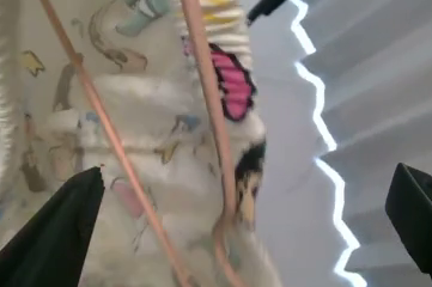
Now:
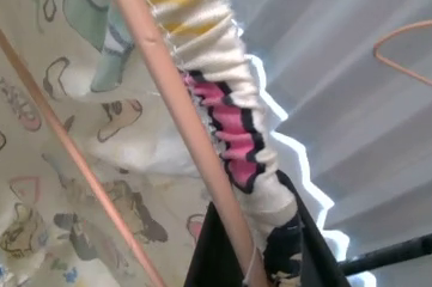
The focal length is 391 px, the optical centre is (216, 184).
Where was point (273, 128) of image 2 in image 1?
[318, 154]
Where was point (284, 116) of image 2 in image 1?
[332, 146]
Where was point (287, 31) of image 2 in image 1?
[359, 65]
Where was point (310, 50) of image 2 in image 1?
[377, 91]
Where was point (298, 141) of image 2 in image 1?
[339, 175]
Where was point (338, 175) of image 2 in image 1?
[369, 219]
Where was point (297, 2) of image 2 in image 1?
[377, 40]
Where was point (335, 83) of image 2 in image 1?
[394, 129]
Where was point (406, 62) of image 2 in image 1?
out of view
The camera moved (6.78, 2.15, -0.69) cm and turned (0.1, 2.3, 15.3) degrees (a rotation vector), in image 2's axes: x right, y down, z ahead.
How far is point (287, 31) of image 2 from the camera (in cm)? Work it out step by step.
In image 1: (359, 65)
Lens distortion: small
Without the rotation = (359, 65) rotated by (-0.1, -2.3, -15.3) degrees = (306, 36)
Shift in x = 306 - 287 = 19 px
Pixels from centre = 306 - 216 = 90 px
Depth = (focal length * move right - pixels from centre * move ahead) / shift = (391 * 6.78 - 90 * (-0.69)) / 19 = (2650.98 - (-62.1)) / 19 = 2713.08 / 19 = 142.8 cm
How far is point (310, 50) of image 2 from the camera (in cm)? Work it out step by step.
In image 1: (377, 91)
Lens distortion: small
Without the rotation = (377, 91) rotated by (-0.1, -2.3, -15.3) degrees = (330, 56)
Shift in x = 330 - 310 = 20 px
Pixels from centre = 330 - 216 = 114 px
Depth = (focal length * move right - pixels from centre * move ahead) / shift = (391 * 6.78 - 114 * (-0.69)) / 20 = (2650.98 - (-78.66)) / 20 = 2729.64 / 20 = 136.5 cm
